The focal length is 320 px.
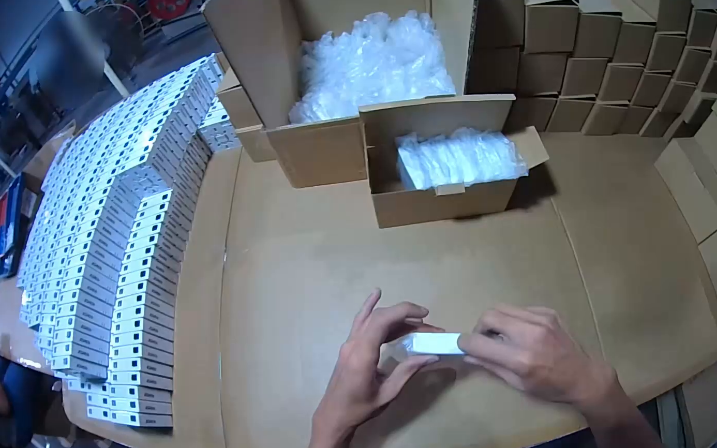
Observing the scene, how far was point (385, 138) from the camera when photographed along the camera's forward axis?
19.12 inches

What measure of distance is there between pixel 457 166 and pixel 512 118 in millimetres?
209

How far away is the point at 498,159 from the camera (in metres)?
0.428

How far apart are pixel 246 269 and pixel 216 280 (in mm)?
64

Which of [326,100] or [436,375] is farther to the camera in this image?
[326,100]

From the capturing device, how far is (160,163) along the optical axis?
0.505 metres

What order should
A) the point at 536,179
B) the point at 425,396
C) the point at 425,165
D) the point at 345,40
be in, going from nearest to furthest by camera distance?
1. the point at 425,396
2. the point at 425,165
3. the point at 536,179
4. the point at 345,40

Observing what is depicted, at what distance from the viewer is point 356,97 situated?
50.1cm

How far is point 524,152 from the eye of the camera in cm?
42.0

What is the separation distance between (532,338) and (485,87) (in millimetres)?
420

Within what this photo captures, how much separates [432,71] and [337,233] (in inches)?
13.02

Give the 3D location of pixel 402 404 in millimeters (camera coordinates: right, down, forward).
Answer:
(53, 240, 375)

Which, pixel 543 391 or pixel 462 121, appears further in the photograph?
pixel 462 121

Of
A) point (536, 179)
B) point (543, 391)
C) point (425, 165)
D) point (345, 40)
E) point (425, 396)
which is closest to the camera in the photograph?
point (543, 391)

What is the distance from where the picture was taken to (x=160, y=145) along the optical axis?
1.665ft

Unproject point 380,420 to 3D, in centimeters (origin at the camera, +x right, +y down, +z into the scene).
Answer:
(2.3, 26.2, 36.8)

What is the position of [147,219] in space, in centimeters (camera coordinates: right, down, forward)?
(-41.1, -2.0, 51.8)

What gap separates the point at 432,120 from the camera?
0.465 m

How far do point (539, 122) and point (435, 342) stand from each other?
1.638 feet

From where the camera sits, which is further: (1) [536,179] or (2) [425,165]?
(1) [536,179]

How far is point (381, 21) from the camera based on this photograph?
1.798 feet

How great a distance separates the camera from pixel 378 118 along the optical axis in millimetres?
482

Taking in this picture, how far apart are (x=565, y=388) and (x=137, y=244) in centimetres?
67.5
